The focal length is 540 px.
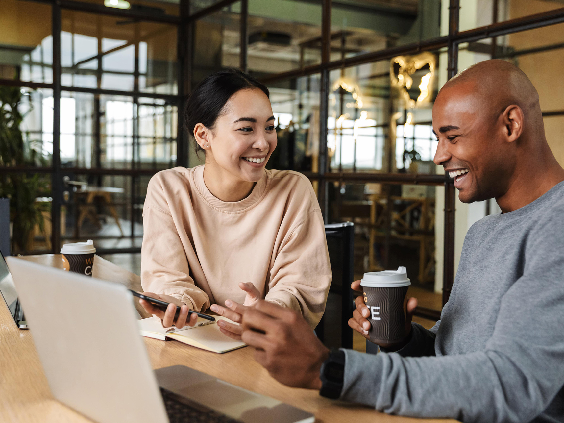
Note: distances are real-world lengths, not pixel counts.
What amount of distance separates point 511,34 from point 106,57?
333cm

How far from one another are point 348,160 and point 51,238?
261 centimetres

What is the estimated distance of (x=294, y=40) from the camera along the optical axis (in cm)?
367

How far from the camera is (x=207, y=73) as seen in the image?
4.67 metres

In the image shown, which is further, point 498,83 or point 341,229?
point 341,229

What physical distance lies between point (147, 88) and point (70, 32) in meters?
0.75

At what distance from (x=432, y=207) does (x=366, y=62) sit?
0.98m

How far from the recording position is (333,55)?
332cm

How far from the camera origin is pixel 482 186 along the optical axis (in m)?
1.06

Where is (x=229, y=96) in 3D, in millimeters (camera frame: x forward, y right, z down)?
(1566, -155, -337)

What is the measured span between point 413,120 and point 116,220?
2.80 metres

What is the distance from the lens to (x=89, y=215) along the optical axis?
4.49 m

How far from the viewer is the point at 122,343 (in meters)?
0.56

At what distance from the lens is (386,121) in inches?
118

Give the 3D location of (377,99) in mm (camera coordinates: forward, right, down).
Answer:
(3035, 538, -631)

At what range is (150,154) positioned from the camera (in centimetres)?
471

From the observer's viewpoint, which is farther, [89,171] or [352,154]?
[89,171]

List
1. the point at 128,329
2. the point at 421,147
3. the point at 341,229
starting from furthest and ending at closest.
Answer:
the point at 421,147 → the point at 341,229 → the point at 128,329

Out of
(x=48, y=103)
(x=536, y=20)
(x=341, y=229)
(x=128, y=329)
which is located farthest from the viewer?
(x=48, y=103)

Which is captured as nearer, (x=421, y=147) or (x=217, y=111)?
(x=217, y=111)

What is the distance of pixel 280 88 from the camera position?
383cm

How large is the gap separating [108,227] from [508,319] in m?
4.21

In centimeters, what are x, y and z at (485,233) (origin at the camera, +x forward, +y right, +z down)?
(112, 42, 5)
